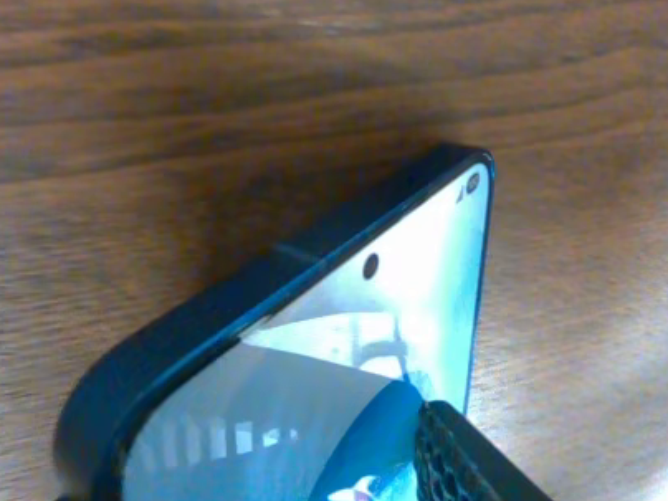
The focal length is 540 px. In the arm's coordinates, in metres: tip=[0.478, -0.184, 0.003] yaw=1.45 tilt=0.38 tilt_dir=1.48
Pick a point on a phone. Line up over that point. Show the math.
Phone: pixel (334, 310)
Going straight down, the gripper lands at: (317, 425)
Offset right in the picture ≈ -0.001 m
Offset up in the picture ≈ 0.029 m
Picture right, in the arm's axes = (cos(yaw), sin(yaw)) = (cos(1.45), sin(1.45)) = (0.121, 0.993)
Picture up, in the arm's axes = (-sin(yaw), cos(yaw)) = (-0.993, 0.121)
Move = offset right · picture right + offset up · picture up = -0.001 · (0.121, 0.993) + 0.029 · (-0.993, 0.121) = (-0.029, 0.003) m
Target = tip + move = (0.478, -0.184) + (-0.029, 0.003) = (0.449, -0.181) m
Distance to move = √((-0.029)² + 0.003²) = 0.029 m
Lined up before moving (within 0.02 m)? 0.029 ≥ 0.02, so no
